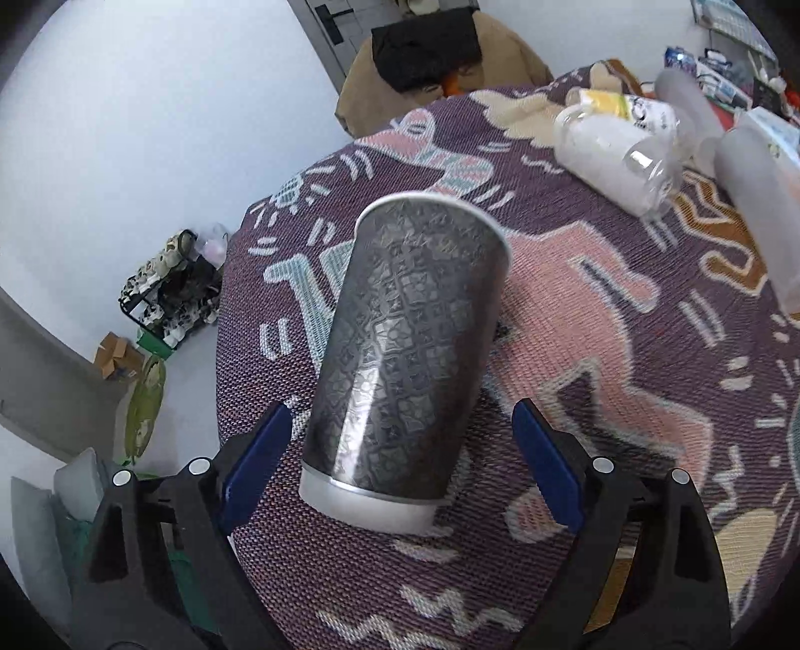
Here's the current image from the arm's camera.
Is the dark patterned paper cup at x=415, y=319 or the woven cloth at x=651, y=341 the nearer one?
the dark patterned paper cup

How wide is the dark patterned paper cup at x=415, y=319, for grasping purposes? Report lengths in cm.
6.5 cm

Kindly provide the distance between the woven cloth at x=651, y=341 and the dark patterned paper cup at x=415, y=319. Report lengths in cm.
14.2 cm

